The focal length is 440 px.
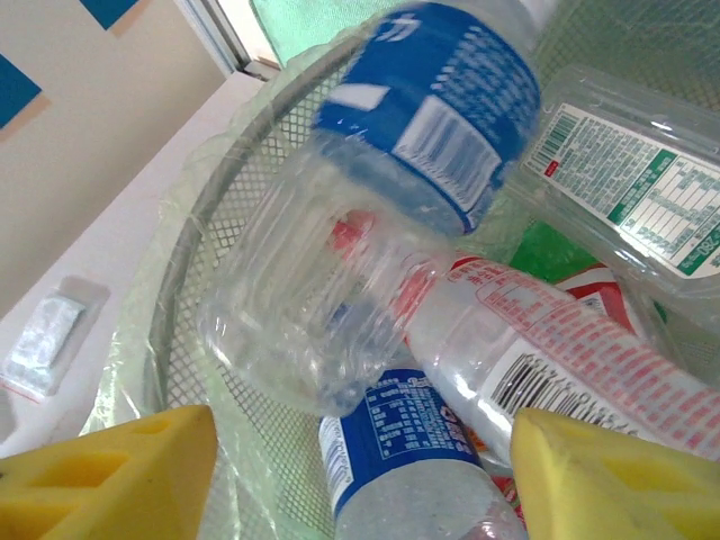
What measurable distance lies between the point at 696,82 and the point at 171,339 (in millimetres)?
221

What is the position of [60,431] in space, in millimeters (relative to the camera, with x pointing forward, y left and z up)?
(465, 317, -172)

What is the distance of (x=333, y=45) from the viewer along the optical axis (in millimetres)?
171

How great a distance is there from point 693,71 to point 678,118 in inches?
2.24

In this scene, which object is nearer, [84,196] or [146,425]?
[146,425]

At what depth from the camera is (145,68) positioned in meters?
0.609

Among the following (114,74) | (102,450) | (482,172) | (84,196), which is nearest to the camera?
(102,450)

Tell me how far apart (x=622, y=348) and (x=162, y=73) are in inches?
27.22

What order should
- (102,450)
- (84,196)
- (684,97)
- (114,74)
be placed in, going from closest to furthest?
1. (102,450)
2. (684,97)
3. (114,74)
4. (84,196)

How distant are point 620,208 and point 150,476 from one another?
6.00 inches

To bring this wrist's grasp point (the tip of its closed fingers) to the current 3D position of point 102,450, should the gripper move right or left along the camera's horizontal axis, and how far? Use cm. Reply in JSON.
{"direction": "left", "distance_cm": 4.3}

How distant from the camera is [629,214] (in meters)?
0.144

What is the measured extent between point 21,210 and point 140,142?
0.180 meters

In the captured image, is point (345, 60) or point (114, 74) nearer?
point (345, 60)

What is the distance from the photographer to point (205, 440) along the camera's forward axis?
86mm

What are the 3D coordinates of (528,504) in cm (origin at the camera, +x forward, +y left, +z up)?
(8.4, -3.3, -4.5)

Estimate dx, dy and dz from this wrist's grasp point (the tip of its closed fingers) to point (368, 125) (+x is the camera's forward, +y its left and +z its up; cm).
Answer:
(2.7, -0.2, 7.3)

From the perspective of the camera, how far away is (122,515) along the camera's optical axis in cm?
5.8

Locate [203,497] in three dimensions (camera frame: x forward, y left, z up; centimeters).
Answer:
(8.6, 3.0, -4.5)

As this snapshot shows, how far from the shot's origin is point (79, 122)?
0.579 metres

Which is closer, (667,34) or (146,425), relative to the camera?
(146,425)

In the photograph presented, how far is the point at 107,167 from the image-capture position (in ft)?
2.082

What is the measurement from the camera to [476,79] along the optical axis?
0.397 ft

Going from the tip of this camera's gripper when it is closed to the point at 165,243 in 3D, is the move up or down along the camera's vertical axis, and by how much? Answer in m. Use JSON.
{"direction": "up", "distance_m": 0.043}

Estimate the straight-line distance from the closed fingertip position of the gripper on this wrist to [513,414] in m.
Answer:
0.050

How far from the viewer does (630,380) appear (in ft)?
0.380

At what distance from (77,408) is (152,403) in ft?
1.441
